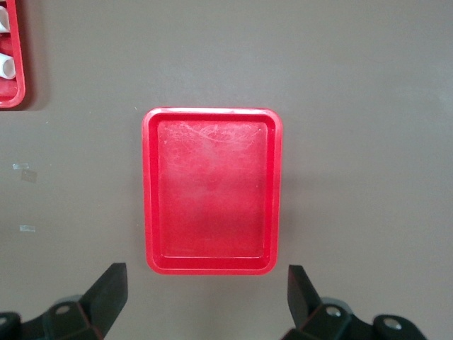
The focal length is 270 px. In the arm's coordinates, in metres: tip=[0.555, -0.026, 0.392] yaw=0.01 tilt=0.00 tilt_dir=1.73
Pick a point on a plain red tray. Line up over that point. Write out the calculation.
Plain red tray: at (213, 159)
Going straight down, the gripper lands at: (221, 178)
Error right in the image ≈ -0.016 m
Error up in the image ≈ 0.039 m
Image right, in the arm's axes = (cos(yaw), sin(yaw)) = (cos(0.01), sin(0.01)) = (1.000, 0.010)
Image up, in the arm's axes = (-sin(yaw), cos(yaw)) = (-0.010, 1.000)
Move = error right × image right + error up × image up = -0.016 × (1.000, 0.010) + 0.039 × (-0.010, 1.000) = (-0.016, 0.039) m
New position = tip + move = (0.555, -0.026) + (-0.016, 0.039) = (0.539, 0.013) m
Distance to move = √((-0.016)² + 0.039²) = 0.042 m
Lined up already (within 0.02 m)? 0.042 ≥ 0.02, so no
